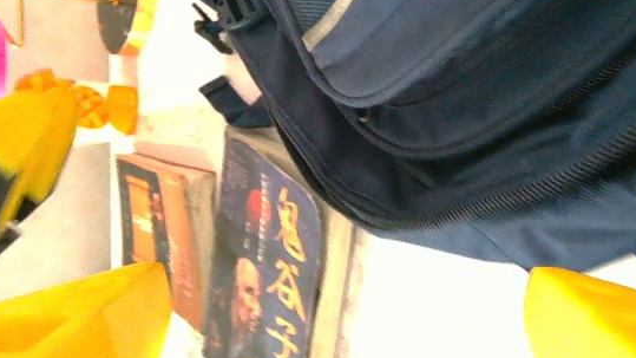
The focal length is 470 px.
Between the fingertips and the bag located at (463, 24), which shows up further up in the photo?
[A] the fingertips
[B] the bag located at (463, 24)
[B] the bag located at (463, 24)
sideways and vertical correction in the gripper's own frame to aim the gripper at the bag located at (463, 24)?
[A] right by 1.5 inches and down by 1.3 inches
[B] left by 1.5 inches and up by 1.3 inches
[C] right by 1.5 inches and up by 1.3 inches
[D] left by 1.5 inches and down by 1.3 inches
[C] right by 1.5 inches and up by 1.3 inches
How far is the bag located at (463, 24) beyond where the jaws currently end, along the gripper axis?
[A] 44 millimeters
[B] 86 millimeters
[B] 86 millimeters
